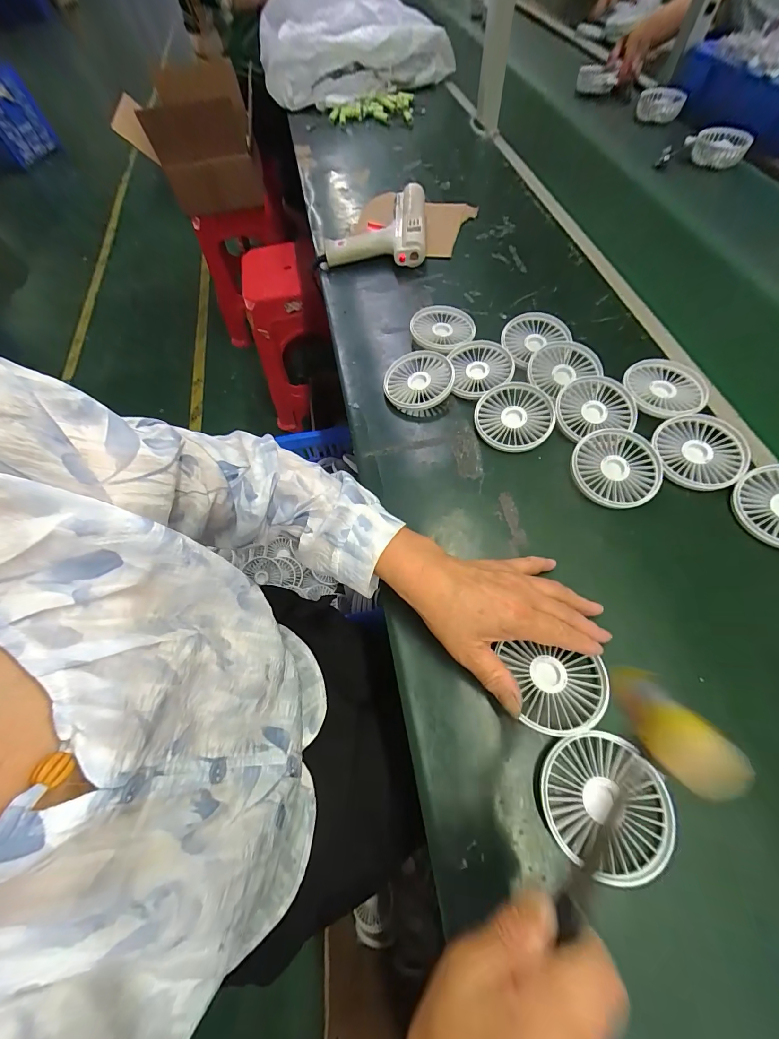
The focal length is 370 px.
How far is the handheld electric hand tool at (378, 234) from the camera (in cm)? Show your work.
Opposite edges: (325, 245), (426, 244)
True span parallel to the image plane ≈ 17.0 cm
Apparent span = sqrt((426 - 325)^2 + (245 - 244)^2) = 101 px
Distance from the camera = focal length * true span / apparent span = 370 * 17.0 / 101 = 62.3 cm
